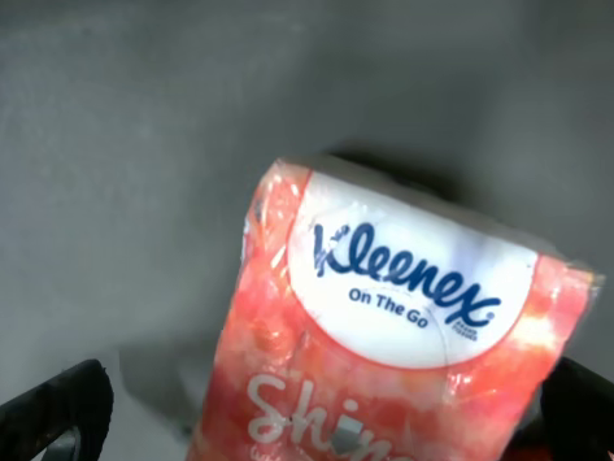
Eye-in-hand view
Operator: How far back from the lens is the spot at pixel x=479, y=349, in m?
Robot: 0.071 m.
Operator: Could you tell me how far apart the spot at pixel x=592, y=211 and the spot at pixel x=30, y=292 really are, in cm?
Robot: It comes to 15.3 cm.
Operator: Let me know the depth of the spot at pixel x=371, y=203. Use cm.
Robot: Around 7.0 cm.
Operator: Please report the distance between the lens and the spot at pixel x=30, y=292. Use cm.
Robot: Looks like 12.4 cm.
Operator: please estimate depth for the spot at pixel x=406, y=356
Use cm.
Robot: The spot at pixel x=406, y=356 sits about 7.2 cm away.
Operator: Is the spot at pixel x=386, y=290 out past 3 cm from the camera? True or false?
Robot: True
